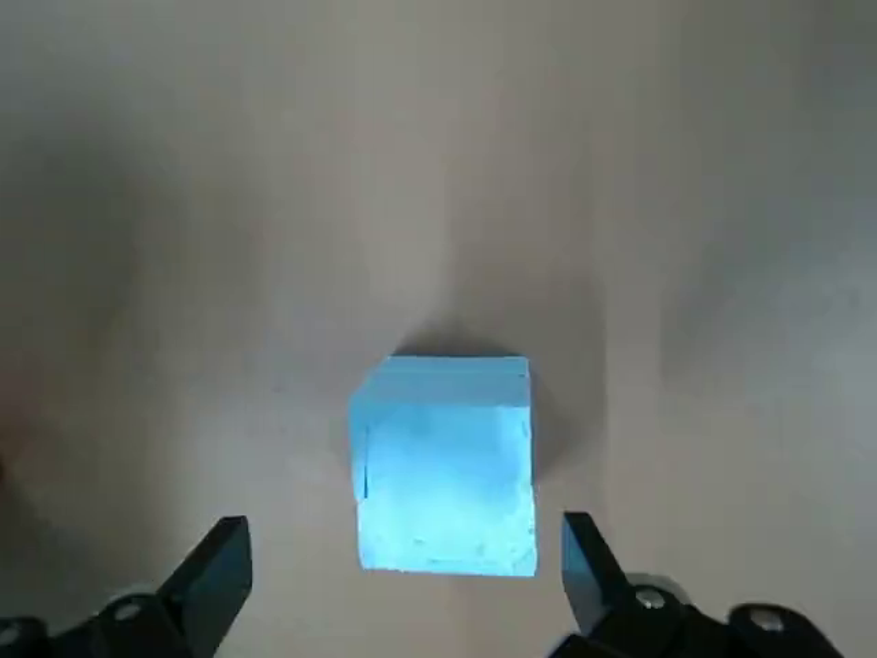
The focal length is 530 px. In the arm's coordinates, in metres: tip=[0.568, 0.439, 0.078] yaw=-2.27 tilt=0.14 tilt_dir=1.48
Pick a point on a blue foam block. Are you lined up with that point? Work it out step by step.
Blue foam block: pixel (446, 465)
Going straight down, the gripper lands at: (413, 509)
Gap right in the picture ≈ 0.010 m
Gap up in the picture ≈ 0.015 m
Picture right, in the arm's axes = (cos(yaw), sin(yaw)) = (cos(-2.27), sin(-2.27)) = (-0.644, -0.765)
Picture up, in the arm's axes = (-sin(yaw), cos(yaw)) = (0.765, -0.644)
Move = gap right · picture right + gap up · picture up = 0.010 · (-0.644, -0.765) + 0.015 · (0.765, -0.644) = (0.005, -0.017) m
Goal = tip + move = (0.568, 0.439) + (0.005, -0.017) = (0.573, 0.422) m
Distance to move = √(0.005² + (-0.017)²) = 0.018 m
Lined up (within 0.02 m)? 0.018 < 0.02, so yes
